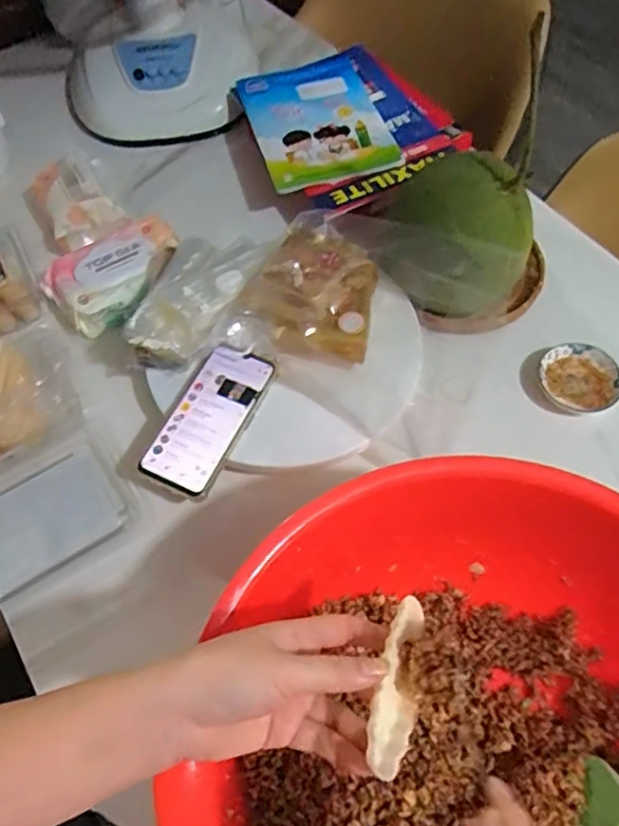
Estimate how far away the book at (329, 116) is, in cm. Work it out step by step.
Edges: (256, 141), (377, 109)
Actual size ≈ 17.3 cm
Size in the image = √((377 - 256)² + (141 - 109)²) = 125 px
Focal length ≈ 620 px
Depth = focal length × actual size / size in the image = 620 × 17.3 / 125 = 85.8 cm
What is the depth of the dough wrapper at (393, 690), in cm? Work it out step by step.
Edges: (414, 596), (382, 781)
Actual size ≈ 11.0 cm
Size in the image = √((414 - 382)² + (781 - 596)²) = 188 px
Depth = focal length × actual size / size in the image = 620 × 11.0 / 188 = 36.3 cm
